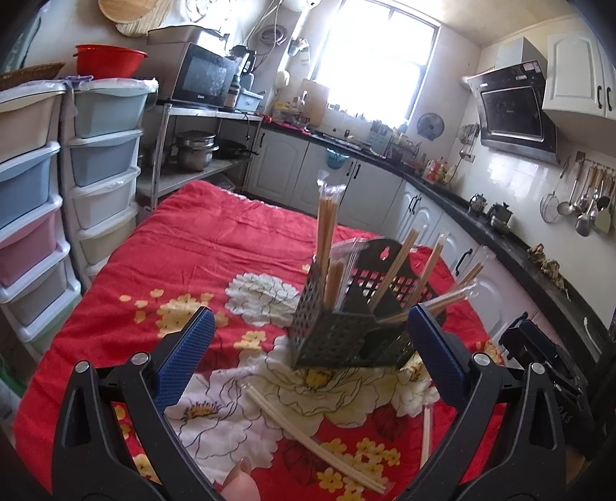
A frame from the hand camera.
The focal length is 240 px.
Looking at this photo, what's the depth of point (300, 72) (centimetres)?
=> Estimated at 194.0 centimetres.
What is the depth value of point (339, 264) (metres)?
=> Maybe 0.163 metres.
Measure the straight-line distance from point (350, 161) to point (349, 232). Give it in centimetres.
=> Approximately 134.4 centimetres.
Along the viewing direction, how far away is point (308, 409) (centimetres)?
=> 21.5 centimetres.
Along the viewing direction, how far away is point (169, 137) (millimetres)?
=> Maybe 1164 millimetres.
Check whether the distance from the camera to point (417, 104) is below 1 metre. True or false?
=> False
